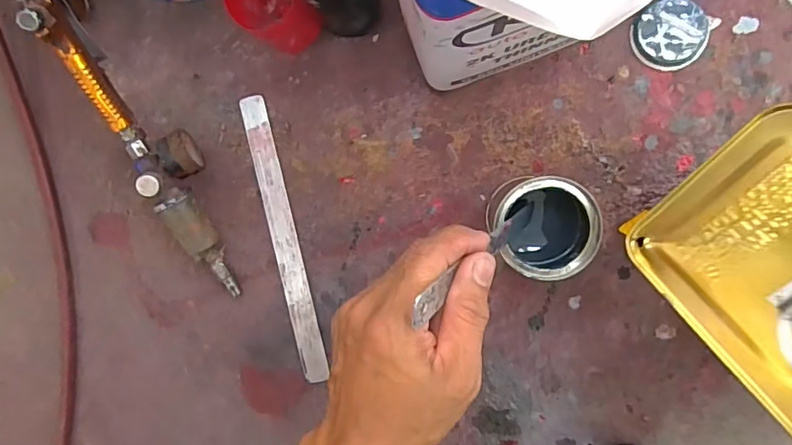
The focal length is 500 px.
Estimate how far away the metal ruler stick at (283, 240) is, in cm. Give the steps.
Endpoints: (251, 97), (318, 383)
True size ≈ 28.6 cm
Size in pixels = sqrt((318 - 251)^2 + (383 - 97)^2) = 294 px
Depth = focal length * true size / size in pixels = 500 * 28.6 / 294 = 48.6 cm
